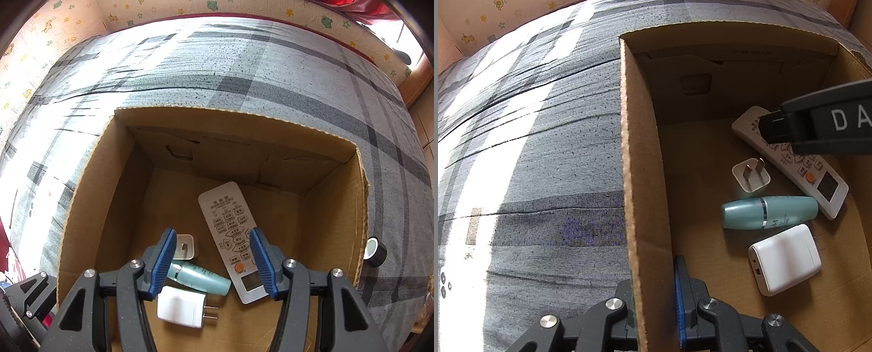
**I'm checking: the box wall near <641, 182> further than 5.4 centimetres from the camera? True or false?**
true

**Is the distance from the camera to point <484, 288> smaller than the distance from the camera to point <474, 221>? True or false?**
true

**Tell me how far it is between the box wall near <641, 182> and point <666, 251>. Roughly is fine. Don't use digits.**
three centimetres

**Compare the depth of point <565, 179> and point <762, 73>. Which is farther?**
point <565, 179>

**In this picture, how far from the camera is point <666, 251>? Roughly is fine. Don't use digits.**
nine centimetres

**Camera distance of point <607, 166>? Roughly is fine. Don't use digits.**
twenty-two centimetres

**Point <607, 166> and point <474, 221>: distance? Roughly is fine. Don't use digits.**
twenty centimetres

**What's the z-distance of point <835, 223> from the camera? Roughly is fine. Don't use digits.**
fifteen centimetres

